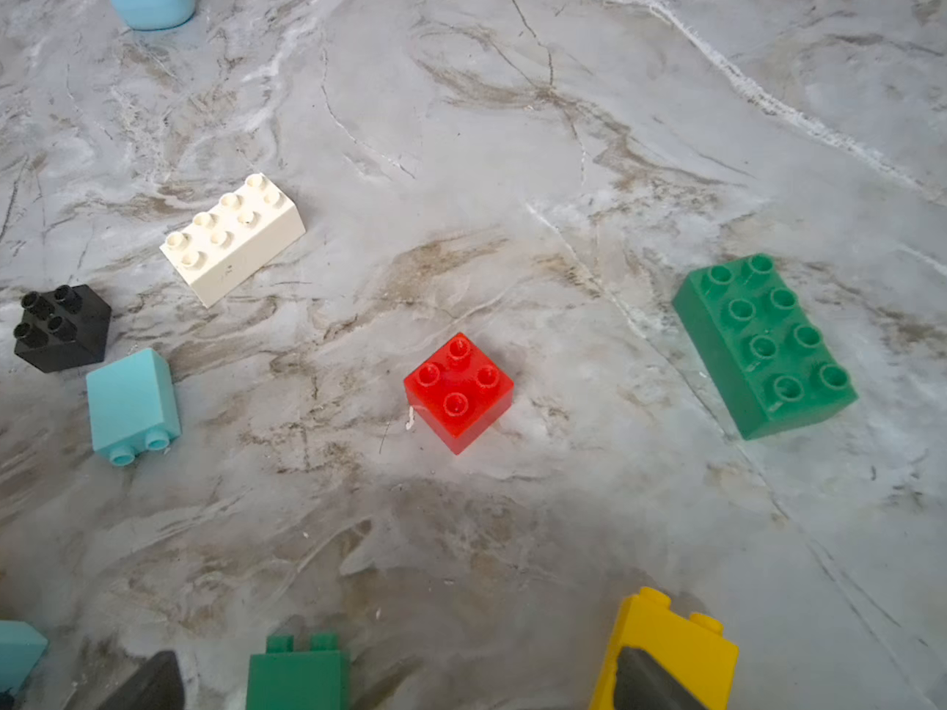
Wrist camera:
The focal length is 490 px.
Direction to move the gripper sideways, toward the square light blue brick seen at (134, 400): left.
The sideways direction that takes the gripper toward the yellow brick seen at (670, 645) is right.
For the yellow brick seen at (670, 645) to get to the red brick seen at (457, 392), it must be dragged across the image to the left.
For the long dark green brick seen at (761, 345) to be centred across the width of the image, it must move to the left.
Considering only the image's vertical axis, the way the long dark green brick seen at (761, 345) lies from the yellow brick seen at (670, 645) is up.
